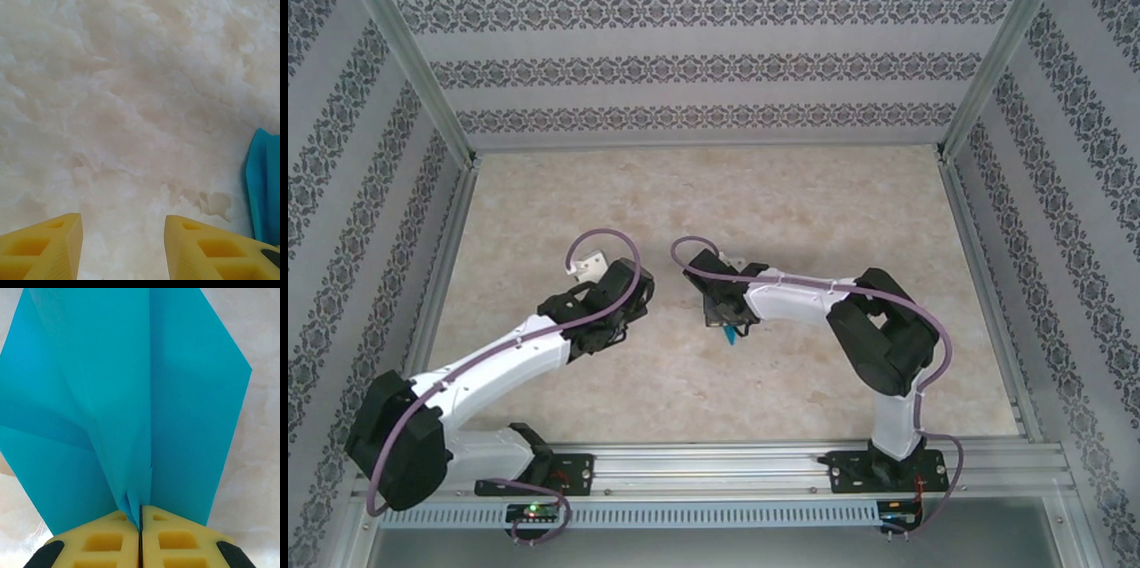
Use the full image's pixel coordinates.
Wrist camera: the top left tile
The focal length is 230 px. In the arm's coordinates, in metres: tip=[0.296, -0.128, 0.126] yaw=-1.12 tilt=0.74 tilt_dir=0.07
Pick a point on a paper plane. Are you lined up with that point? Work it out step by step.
Paper plane: pixel (277, 193)
Going straight down, the gripper lands at: (81, 208)
Gap right in the picture ~ 0.199 m
Gap up in the picture ~ 0.015 m
Picture right, in the arm's axes = (cos(yaw), sin(yaw)) = (cos(-1.12), sin(-1.12)) = (0.436, -0.900)
Picture up, in the arm's axes = (-sin(yaw), cos(yaw)) = (0.900, 0.436)
Move = gap right * picture right + gap up * picture up = 0.199 * (0.436, -0.900) + 0.015 * (0.900, 0.436) = (0.100, -0.173) m
Target = tip + move = (0.296, -0.128) + (0.100, -0.173) = (0.396, -0.301) m
Distance to move = sqrt(0.100**2 + (-0.173)**2) = 0.200 m
Lined up (within 0.02 m)? 0.200 >= 0.02, so no
